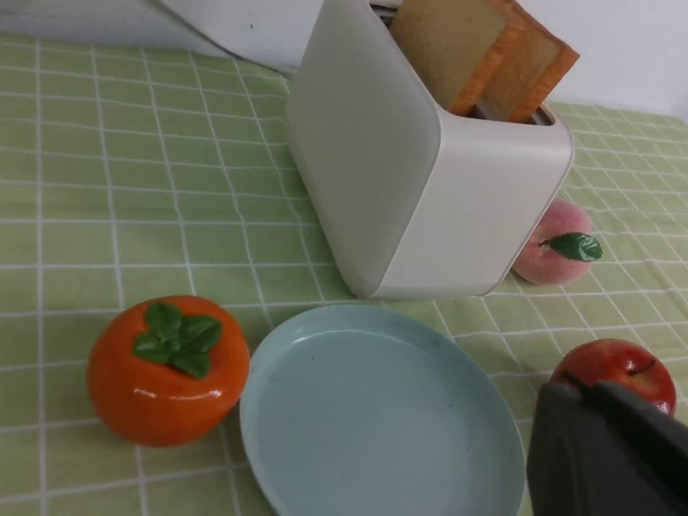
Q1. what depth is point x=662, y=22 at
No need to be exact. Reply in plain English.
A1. Point x=662, y=22 lies at roughly 88 centimetres from the camera.

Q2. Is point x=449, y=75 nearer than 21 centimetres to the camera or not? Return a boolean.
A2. False

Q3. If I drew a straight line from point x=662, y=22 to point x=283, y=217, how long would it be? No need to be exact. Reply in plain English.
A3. The estimated distance from point x=283, y=217 to point x=662, y=22 is 64 centimetres.

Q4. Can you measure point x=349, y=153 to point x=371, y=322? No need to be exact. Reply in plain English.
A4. Taking depth into account, point x=349, y=153 and point x=371, y=322 are 13 centimetres apart.

